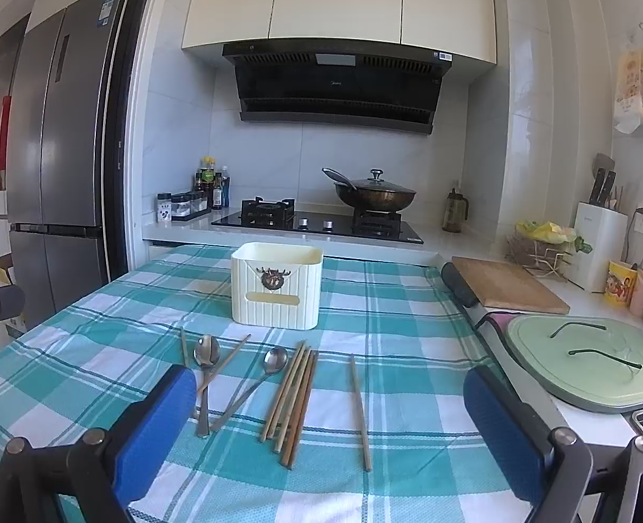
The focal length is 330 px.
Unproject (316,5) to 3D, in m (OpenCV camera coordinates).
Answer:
(-0.026, -0.975, 0.958)

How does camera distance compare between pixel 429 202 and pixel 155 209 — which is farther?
pixel 429 202

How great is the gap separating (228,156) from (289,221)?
56.5 cm

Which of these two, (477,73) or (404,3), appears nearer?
(404,3)

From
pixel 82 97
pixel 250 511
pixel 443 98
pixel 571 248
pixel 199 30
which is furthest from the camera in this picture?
pixel 443 98

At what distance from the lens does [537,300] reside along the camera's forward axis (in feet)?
1.867

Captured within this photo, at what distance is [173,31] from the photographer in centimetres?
94.6

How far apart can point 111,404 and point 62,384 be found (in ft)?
0.327

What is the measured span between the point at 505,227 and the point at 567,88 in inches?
22.36

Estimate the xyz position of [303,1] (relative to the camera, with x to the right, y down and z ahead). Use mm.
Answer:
(-75, -999, 956)

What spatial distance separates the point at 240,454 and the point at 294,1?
54.27 inches

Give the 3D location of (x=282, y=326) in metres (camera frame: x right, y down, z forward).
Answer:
(-0.070, 0.116, 0.578)

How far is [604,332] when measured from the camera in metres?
0.418

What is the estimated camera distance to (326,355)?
0.503 meters

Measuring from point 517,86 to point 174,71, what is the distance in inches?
50.88

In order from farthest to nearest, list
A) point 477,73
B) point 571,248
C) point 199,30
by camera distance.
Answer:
point 477,73, point 199,30, point 571,248

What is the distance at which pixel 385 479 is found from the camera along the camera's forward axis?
274 millimetres

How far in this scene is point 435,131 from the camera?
1390 mm

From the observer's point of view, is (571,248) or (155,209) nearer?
(571,248)

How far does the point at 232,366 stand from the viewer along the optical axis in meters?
0.455

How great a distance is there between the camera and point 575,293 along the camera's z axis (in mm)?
683

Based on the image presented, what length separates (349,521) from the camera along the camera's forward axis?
0.730 ft

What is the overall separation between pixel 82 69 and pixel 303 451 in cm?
144.6
